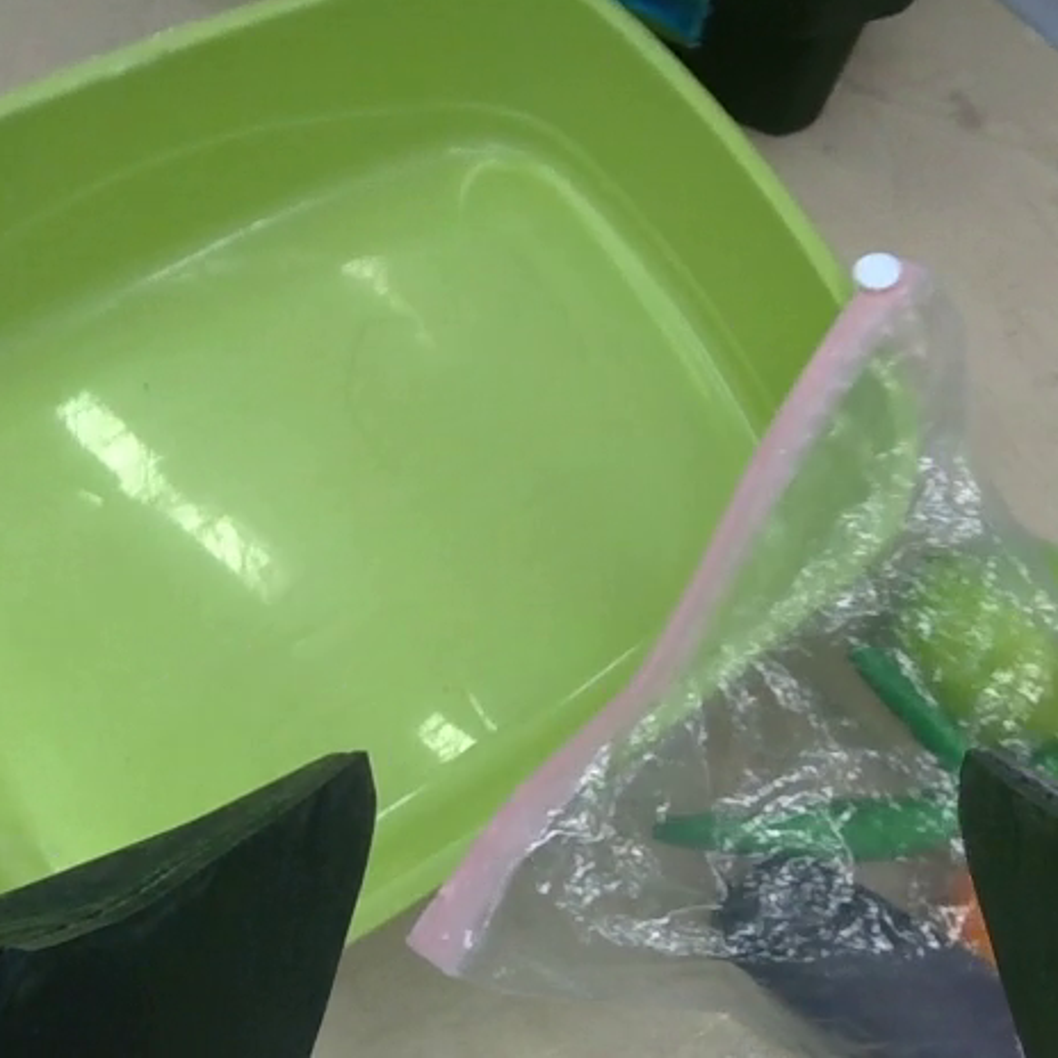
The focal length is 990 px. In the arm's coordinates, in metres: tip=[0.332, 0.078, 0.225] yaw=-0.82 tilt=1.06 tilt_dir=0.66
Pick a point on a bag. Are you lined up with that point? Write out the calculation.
Bag: pixel (730, 835)
Going straight down, the gripper lands at: (589, 807)
Error right in the image: about 0.042 m
Error up in the image: about -0.008 m
Image right, in the arm's axes = (cos(yaw), sin(yaw)) = (cos(-0.82), sin(-0.82)) = (0.682, -0.731)
Image up, in the arm's axes = (-sin(yaw), cos(yaw)) = (0.731, 0.682)
Move = error right * image right + error up * image up = 0.042 * (0.682, -0.731) + (-0.008) * (0.731, 0.682) = (0.023, -0.036) m
Goal = tip + move = (0.332, 0.078) + (0.023, -0.036) = (0.355, 0.042) m
Length of the move = sqrt(0.023^2 + (-0.036)^2) = 0.043 m
Lined up (within 0.02 m)? 0.043 >= 0.02, so no
